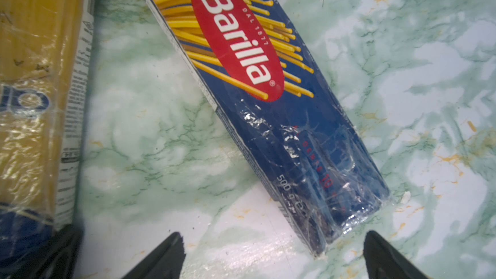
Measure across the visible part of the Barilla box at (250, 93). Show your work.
Physical size ≈ 7.0 cm
Opposite edges: (217, 114), (311, 55)
Size in the image = sqrt((311 - 217)^2 + (114 - 55)^2) = 111 px
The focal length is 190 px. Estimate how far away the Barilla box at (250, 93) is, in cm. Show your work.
Depth = focal length * physical size / size in the image = 190 * 7.0 / 111 = 12.0 cm
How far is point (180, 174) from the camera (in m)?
0.147
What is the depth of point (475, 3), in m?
0.169
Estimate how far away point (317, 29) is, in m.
0.158
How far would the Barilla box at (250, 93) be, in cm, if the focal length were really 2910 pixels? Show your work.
Depth = focal length * physical size / size in the image = 2910 * 7.0 / 111 = 183.5 cm
